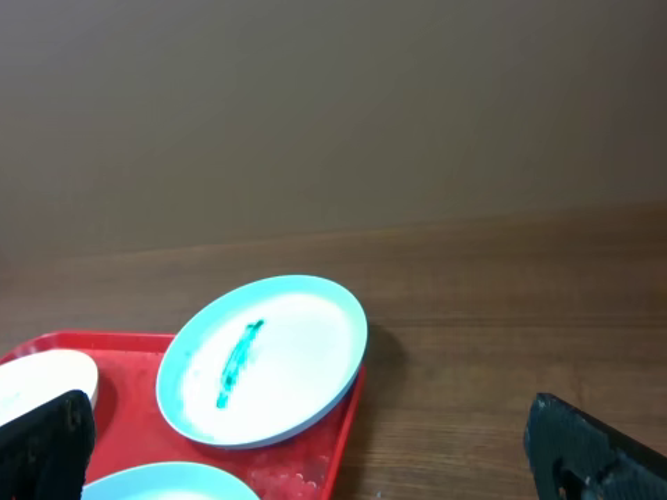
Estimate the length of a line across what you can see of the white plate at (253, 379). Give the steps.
Actual span ≈ 18.1 cm
Edges: (162, 413), (363, 312)
Span in the image = √((363 − 162)² + (413 − 312)²) = 225 px
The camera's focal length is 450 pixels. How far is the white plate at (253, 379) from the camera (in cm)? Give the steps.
Depth = focal length × actual span / span in the image = 450 × 18.1 / 225 = 36.2 cm
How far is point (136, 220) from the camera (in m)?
0.725
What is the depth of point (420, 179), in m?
0.589
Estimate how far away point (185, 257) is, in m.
0.686
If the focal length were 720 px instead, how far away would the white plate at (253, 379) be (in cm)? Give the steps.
Depth = focal length × actual span / span in the image = 720 × 18.1 / 225 = 57.9 cm
